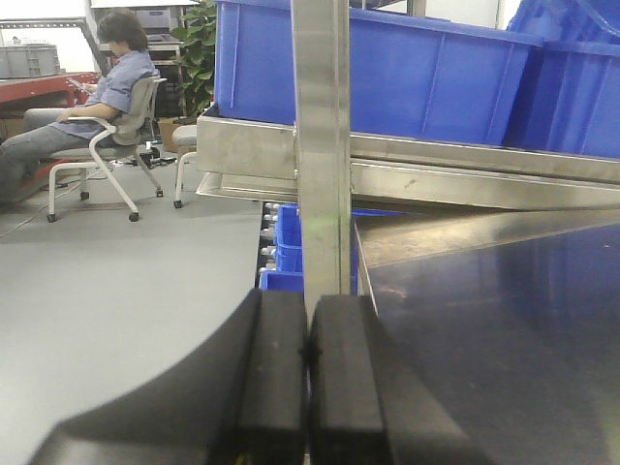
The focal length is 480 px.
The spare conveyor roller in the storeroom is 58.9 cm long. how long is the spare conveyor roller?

58.9 cm

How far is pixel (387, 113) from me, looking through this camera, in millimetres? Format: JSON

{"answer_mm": 712}

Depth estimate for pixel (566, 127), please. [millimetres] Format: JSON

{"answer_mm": 664}

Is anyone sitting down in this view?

Yes, a person is sitting in a chair at the upper left.

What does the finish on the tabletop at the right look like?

Shiny and reflective

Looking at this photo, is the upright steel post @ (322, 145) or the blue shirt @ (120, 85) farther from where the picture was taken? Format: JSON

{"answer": "blue shirt"}

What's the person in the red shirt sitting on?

A chair, but the shirt is blue

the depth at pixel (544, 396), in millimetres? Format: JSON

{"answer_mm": 303}

